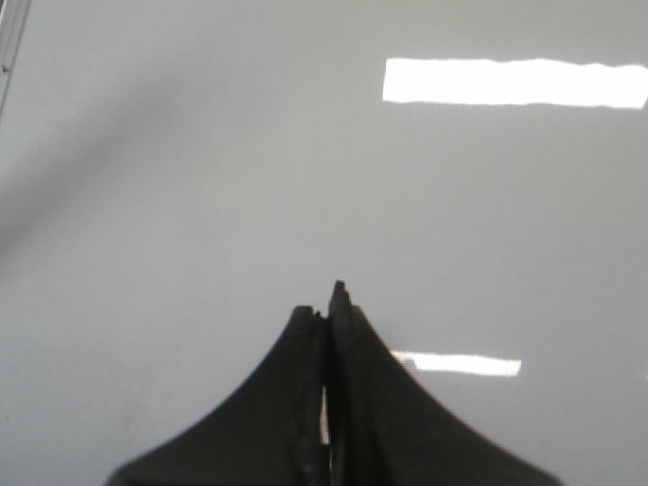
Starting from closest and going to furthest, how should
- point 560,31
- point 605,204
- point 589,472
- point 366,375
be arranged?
point 366,375, point 589,472, point 605,204, point 560,31

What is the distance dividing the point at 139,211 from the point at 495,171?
296 millimetres

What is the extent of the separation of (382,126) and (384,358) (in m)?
0.37

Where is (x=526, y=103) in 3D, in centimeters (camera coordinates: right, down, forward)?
(18.0, -12.4, 45.7)

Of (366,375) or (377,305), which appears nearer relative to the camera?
(366,375)

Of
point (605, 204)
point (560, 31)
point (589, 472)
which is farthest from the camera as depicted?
point (560, 31)

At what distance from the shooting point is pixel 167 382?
0.38 metres

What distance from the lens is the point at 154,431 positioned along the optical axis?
374 millimetres

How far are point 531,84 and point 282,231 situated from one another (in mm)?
261

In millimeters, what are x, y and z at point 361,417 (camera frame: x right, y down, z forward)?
(6, 27, 83)

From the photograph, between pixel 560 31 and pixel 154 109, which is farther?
pixel 560 31

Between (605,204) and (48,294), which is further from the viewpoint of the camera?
(605,204)

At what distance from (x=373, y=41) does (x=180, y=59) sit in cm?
17.4

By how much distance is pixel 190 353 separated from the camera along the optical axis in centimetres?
38.9

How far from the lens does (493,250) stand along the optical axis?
419 millimetres

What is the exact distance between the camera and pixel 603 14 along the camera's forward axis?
0.48 metres

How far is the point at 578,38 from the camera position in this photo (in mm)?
477

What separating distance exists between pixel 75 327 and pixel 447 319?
27.8cm

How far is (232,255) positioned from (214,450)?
1.150 feet

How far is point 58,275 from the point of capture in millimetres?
401

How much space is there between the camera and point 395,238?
42.0 centimetres

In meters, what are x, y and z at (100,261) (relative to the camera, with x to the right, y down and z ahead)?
(-0.172, 0.014, 0.405)

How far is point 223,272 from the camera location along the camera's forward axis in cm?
40.8
